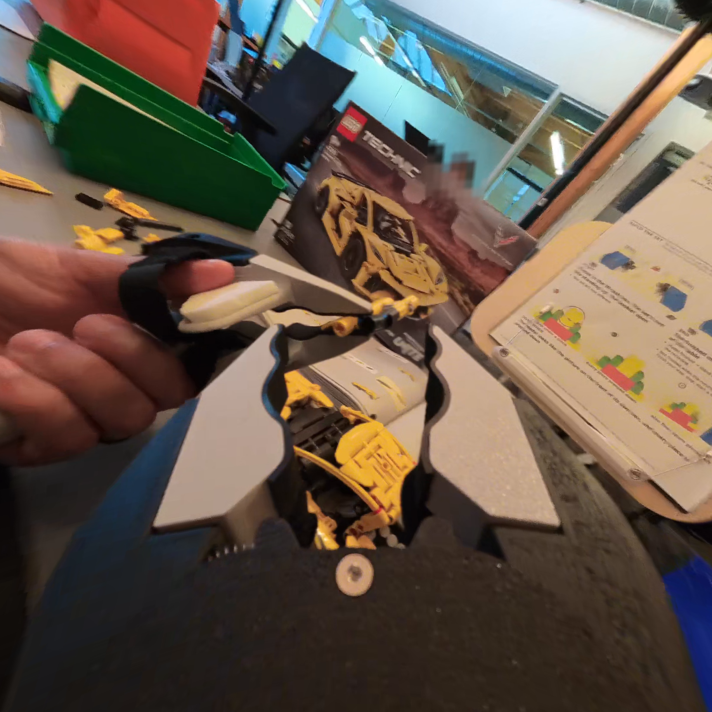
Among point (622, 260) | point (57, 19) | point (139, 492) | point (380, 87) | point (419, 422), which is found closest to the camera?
point (139, 492)

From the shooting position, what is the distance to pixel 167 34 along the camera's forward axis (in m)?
0.747

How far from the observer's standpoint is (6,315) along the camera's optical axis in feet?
0.428

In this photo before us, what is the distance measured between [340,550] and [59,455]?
5.79 inches

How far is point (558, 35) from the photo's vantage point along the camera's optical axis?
3021mm

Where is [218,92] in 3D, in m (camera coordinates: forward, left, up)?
(0.900, 0.391, 0.744)

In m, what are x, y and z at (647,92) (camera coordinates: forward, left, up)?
(1.132, -1.053, 0.952)

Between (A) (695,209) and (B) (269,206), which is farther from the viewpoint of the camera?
(B) (269,206)

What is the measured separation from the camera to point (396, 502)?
0.207 metres

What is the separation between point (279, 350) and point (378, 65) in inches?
230.00

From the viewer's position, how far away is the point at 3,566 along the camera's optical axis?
13.1 cm

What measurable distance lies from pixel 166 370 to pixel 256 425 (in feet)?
0.296

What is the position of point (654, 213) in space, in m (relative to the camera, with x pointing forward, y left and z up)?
(0.403, -0.386, 0.183)

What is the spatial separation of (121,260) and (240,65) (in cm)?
365.4

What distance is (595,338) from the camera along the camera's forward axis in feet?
1.290

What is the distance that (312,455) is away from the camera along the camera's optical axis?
207 mm

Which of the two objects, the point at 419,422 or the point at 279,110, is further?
the point at 279,110

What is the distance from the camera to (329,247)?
0.568 meters

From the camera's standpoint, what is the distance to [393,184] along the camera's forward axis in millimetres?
502

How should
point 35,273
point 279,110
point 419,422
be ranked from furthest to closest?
point 279,110, point 419,422, point 35,273

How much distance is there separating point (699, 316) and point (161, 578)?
54.1 centimetres

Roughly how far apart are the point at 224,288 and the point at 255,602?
0.410ft

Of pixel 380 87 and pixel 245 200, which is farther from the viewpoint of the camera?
pixel 380 87
